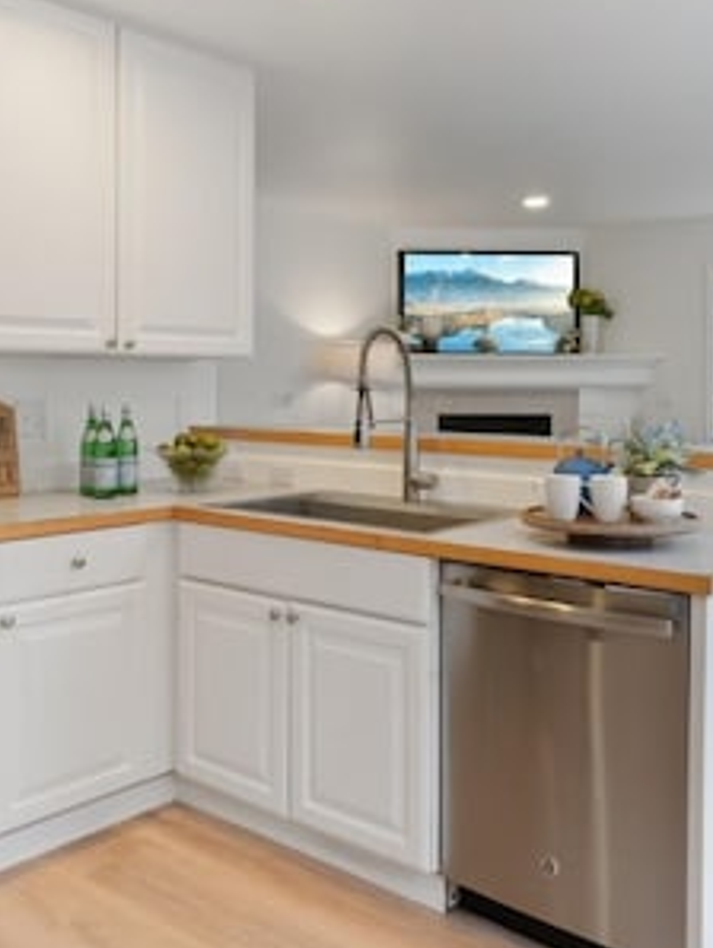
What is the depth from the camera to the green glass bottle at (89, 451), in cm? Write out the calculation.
Edge pixels: (90, 405), (88, 497)
Real size parallel to the image plane ≈ 28.0 cm
Size in the image = √((90 - 88)² + (497 - 405)²) = 92 px
Focal length ≈ 1030 px
Depth = focal length × real size / size in the image = 1030 × 28.0 / 92 = 313.5 cm
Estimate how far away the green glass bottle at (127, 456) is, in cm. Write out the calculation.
Edge pixels: (128, 407), (128, 495)
Real size parallel to the image plane ≈ 27.4 cm
Size in the image = 495 - 407 = 88 px
Depth = focal length × real size / size in the image = 1030 × 27.4 / 88 = 320.7 cm
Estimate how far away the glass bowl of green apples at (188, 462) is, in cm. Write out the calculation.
Edge pixels: (170, 475), (223, 439)
Real size parallel to the image plane ≈ 20.6 cm
Size in the image = √((223 - 170)² + (475 - 439)²) = 64 px
Depth = focal length × real size / size in the image = 1030 × 20.6 / 64 = 331.5 cm
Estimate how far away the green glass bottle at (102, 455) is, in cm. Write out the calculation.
Edge pixels: (99, 412), (103, 497)
Real size parallel to the image plane ≈ 26.1 cm
Size in the image = √((103 - 99)² + (497 - 412)²) = 85 px
Depth = focal length × real size / size in the image = 1030 × 26.1 / 85 = 316.3 cm
